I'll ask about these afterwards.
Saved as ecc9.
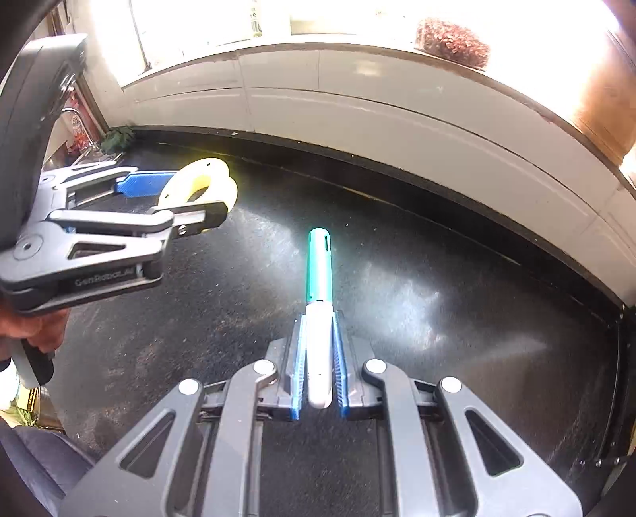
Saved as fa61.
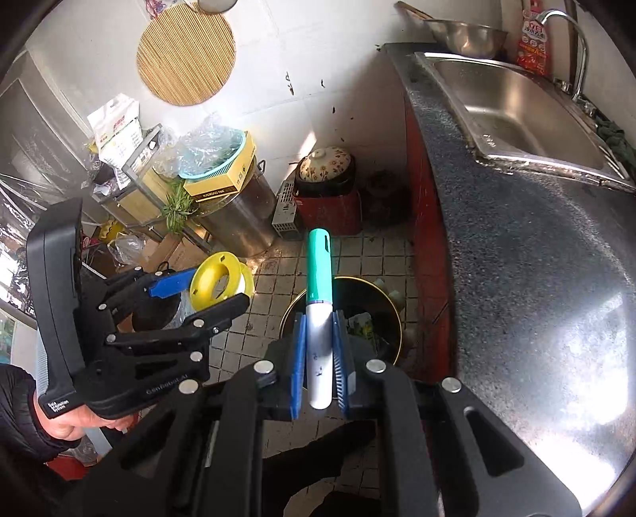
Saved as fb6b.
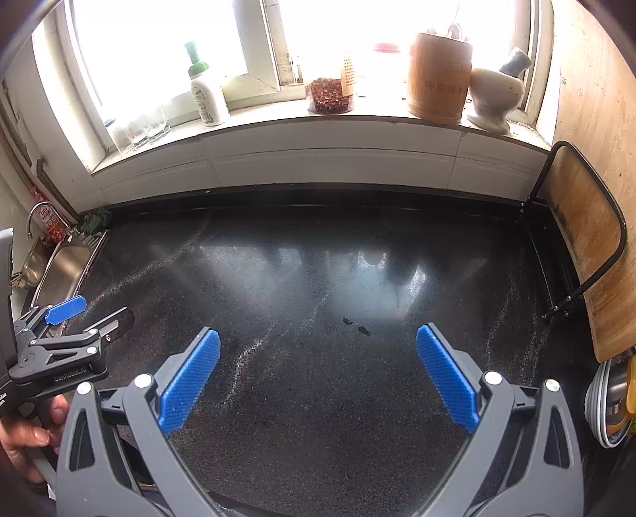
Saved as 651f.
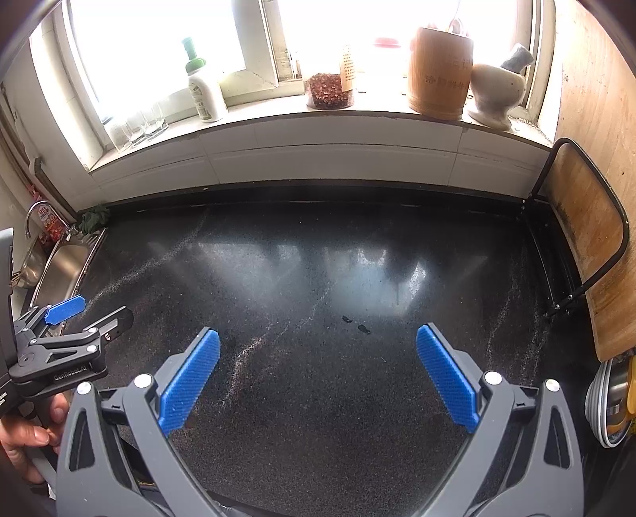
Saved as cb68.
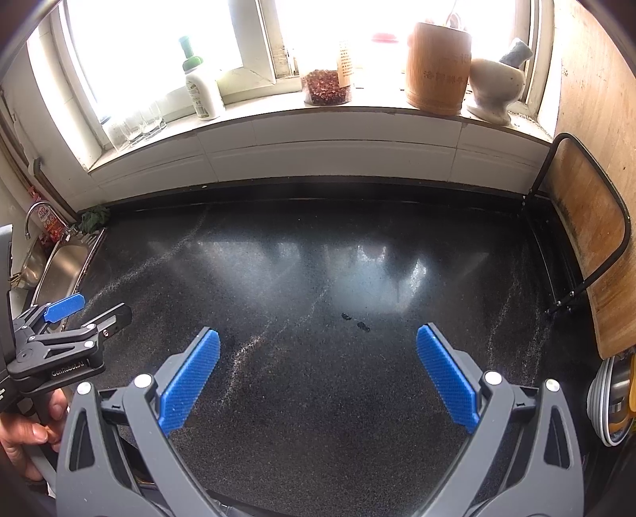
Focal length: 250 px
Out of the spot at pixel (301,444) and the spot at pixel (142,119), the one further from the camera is the spot at pixel (142,119).
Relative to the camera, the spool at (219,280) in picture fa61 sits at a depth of twenty-one centimetres.
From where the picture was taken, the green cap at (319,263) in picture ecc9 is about fourteen centimetres away.
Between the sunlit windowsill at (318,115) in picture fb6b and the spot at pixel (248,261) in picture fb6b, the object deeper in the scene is the spot at pixel (248,261) in picture fb6b.
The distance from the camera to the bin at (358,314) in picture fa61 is sixty-four centimetres.
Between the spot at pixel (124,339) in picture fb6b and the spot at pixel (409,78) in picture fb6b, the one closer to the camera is the spot at pixel (409,78) in picture fb6b.
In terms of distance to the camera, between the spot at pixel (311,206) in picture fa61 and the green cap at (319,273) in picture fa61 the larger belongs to the spot at pixel (311,206) in picture fa61.
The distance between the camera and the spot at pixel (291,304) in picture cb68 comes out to thirty-four centimetres.
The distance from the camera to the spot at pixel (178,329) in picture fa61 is thirteen centimetres.
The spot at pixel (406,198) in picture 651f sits forty-two centimetres from the camera.
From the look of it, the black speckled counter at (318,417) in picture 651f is twenty-six centimetres from the camera.
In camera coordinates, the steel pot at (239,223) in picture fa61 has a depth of one hundred six centimetres.
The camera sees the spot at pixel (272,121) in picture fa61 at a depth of ninety-three centimetres.
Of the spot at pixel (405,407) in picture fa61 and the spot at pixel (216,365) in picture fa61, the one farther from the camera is the spot at pixel (216,365) in picture fa61.
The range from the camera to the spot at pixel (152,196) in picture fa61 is ninety-three centimetres.
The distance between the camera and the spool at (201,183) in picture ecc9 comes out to sixteen centimetres.
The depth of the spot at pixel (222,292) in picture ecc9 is twenty-three centimetres.
